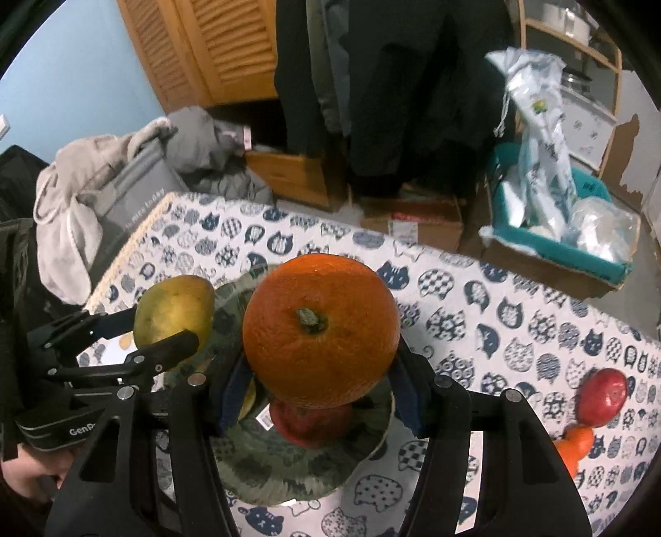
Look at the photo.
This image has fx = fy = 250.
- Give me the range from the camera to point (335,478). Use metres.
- about 0.171 m
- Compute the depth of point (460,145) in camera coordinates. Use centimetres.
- about 40.7 cm
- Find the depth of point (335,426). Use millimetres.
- about 179 mm
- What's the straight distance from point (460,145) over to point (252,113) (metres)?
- about 0.755 m
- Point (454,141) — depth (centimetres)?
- about 41.2 cm
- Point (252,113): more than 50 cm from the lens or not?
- yes
